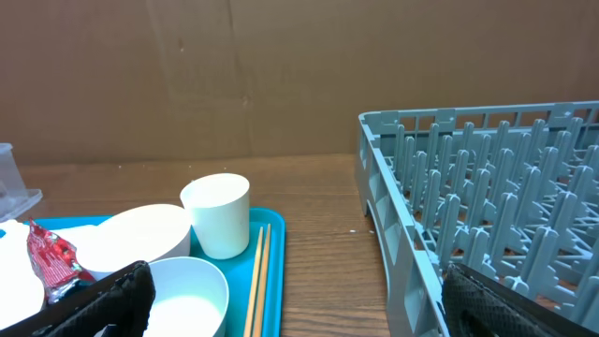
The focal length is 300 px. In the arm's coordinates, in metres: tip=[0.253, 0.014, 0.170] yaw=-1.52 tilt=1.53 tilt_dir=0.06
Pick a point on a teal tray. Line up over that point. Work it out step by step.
Teal tray: pixel (236, 267)
Where the gripper would land: below the picture
Offset right in the picture ~ -0.085 m
Offset up in the picture ~ 0.194 m
Picture right, in the arm's axes = (cos(yaw), sin(yaw)) = (cos(-1.52), sin(-1.52)) = (0.051, -0.999)
Picture up, in the arm's axes = (-sin(yaw), cos(yaw)) = (0.999, 0.051)
Move = offset right * picture right + offset up * picture up = -0.085 * (0.051, -0.999) + 0.194 * (0.999, 0.051) = (0.189, 0.095) m
New position = tip + move = (0.253, 0.014) + (0.189, 0.095) = (0.442, 0.109) m
Length of the move = sqrt(0.189**2 + 0.095**2) = 0.212 m
Lined up to begin with (within 0.02 m)? 0.212 >= 0.02, so no
